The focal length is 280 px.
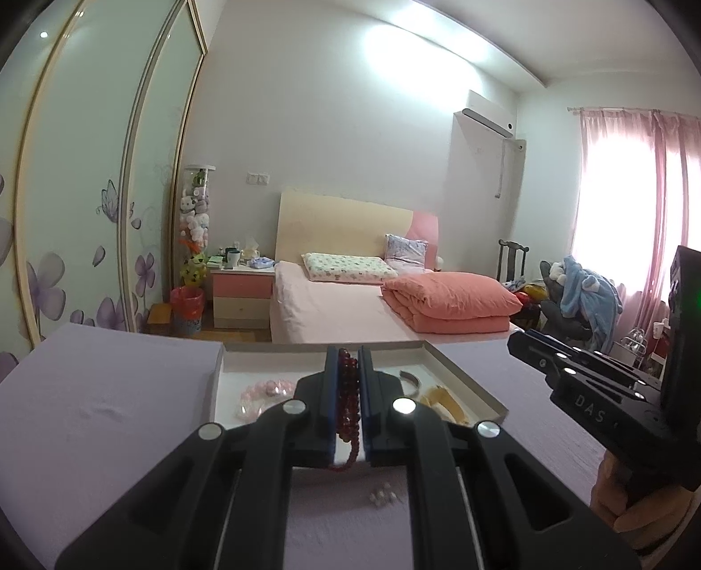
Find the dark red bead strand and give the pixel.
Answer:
[348, 397]

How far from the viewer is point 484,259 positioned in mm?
2956

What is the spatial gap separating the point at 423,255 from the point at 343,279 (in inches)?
36.60

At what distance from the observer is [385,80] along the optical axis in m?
2.044

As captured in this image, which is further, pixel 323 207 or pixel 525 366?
pixel 323 207

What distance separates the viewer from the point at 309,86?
1.884 m

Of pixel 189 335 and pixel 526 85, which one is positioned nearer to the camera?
pixel 189 335

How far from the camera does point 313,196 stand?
2141 mm

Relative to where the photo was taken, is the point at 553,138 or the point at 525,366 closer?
the point at 525,366

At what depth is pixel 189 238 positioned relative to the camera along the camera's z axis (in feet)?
5.891

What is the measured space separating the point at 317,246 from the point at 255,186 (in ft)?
2.353

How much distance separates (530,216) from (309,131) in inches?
100.34

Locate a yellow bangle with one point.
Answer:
(443,397)

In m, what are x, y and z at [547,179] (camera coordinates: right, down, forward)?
(2.211, -1.185, 2.317)

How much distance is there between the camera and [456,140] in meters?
2.441

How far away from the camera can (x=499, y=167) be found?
271.4cm

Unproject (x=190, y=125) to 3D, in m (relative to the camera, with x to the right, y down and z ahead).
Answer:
(-1.303, -1.305, 1.674)

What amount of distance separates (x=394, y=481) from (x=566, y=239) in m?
2.973

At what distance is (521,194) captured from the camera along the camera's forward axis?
273.4 centimetres
